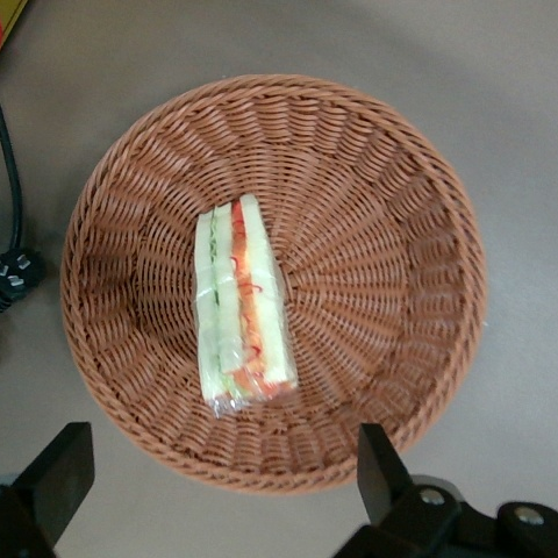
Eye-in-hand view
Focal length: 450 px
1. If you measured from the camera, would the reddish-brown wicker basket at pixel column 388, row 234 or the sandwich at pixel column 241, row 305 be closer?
The sandwich
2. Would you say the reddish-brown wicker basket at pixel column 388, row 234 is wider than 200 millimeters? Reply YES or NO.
YES
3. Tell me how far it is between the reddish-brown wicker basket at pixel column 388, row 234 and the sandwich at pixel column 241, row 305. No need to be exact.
14 centimeters
